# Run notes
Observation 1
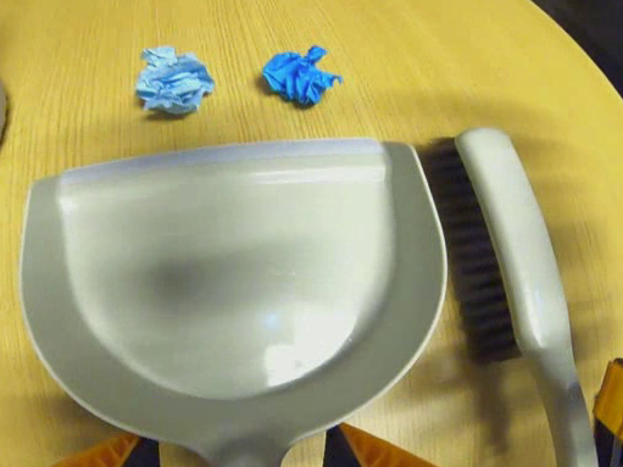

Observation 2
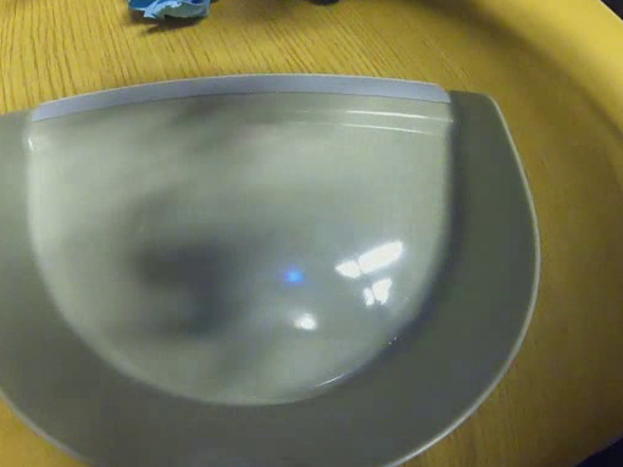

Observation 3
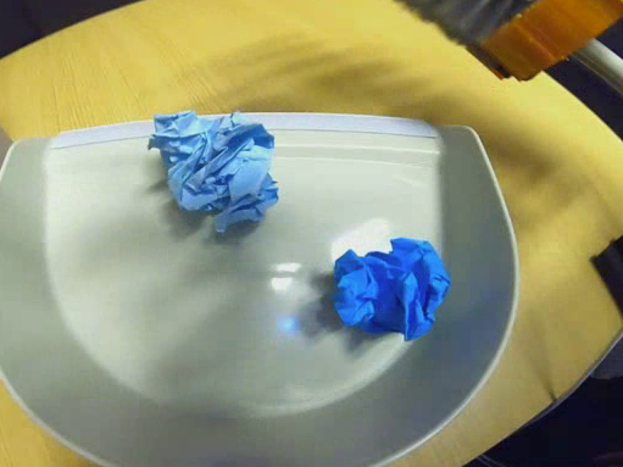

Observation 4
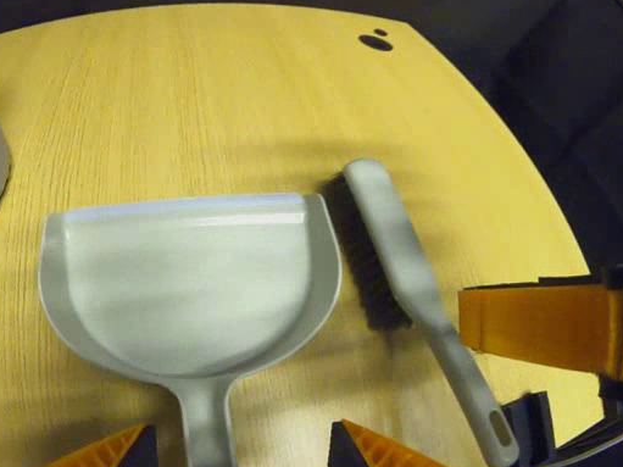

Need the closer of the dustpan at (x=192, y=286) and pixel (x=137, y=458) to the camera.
pixel (x=137, y=458)
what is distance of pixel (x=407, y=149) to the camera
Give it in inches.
13.0 inches
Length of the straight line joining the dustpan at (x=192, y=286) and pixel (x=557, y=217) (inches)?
14.5 inches
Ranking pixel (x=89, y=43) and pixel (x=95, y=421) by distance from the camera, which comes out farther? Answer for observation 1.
pixel (x=89, y=43)
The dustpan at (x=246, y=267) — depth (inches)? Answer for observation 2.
5.6 inches
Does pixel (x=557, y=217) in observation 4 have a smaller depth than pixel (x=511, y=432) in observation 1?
no
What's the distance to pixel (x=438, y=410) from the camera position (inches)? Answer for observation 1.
7.3 inches
